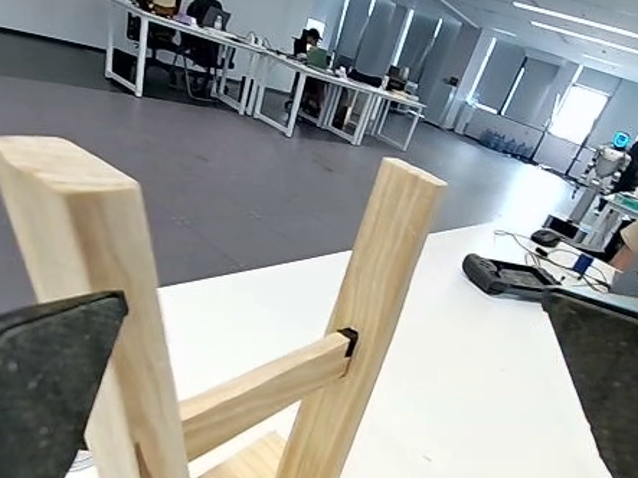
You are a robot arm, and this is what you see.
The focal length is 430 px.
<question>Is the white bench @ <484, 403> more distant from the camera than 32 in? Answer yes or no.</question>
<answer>no</answer>
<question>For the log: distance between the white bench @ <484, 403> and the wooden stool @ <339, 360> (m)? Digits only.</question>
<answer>0.324</answer>
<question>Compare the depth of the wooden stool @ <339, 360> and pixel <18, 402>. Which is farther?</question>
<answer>wooden stool @ <339, 360></answer>
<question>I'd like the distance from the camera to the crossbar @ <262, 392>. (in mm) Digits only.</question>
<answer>178</answer>
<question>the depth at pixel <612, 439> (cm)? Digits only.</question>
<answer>7.2</answer>
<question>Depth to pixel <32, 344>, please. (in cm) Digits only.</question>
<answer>7.9</answer>
